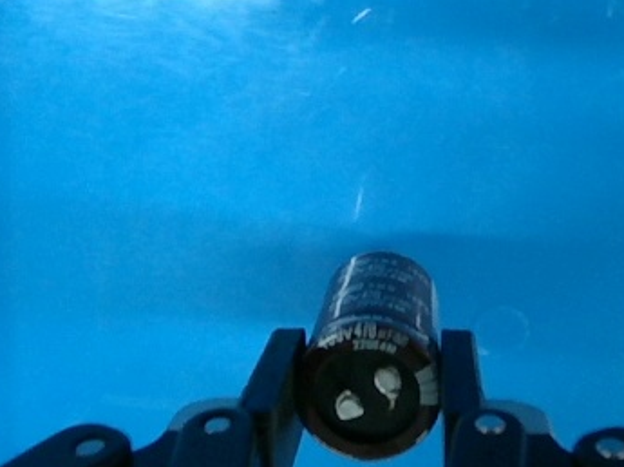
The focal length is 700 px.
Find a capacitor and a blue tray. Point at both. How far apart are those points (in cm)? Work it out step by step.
Capacitor: at (369, 402), depth: about 14.0 cm
Blue tray: at (178, 49), depth: about 18.6 cm
Difference across the image: about 9.3 cm
Depth difference = 18.6 - 14.0 = 4.6 cm
Total distance = sqrt(difference across the image^2 + depth difference^2) = sqrt(9.3^2 + 4.6^2) = 10.4 cm
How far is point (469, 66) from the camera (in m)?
0.187
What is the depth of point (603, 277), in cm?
20.1
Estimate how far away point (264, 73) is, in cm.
18.7
